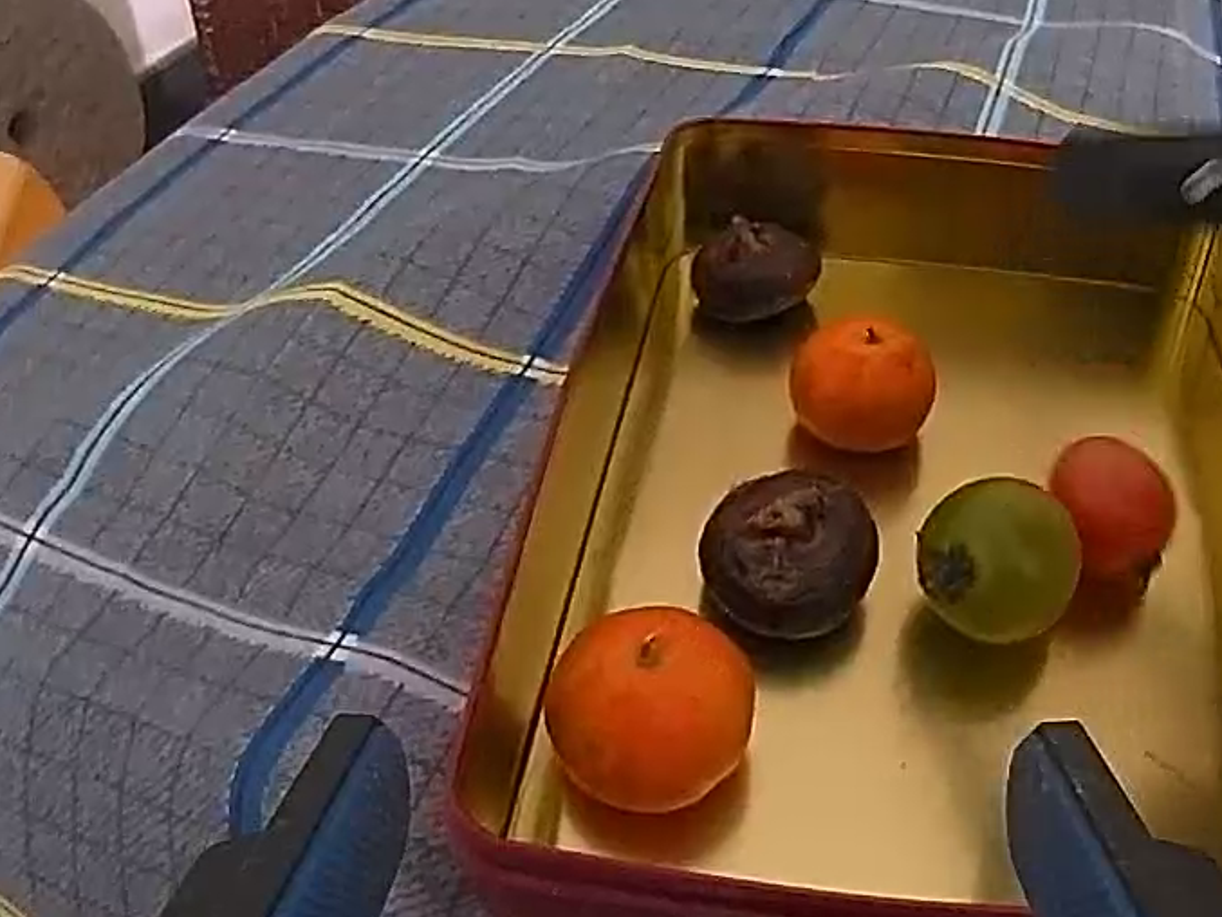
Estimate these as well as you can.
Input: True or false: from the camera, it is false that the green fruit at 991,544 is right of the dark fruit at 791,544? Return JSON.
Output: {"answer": "false"}
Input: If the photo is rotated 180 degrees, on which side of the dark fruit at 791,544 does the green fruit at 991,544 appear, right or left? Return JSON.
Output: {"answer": "left"}
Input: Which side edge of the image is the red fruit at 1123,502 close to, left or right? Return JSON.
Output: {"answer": "right"}
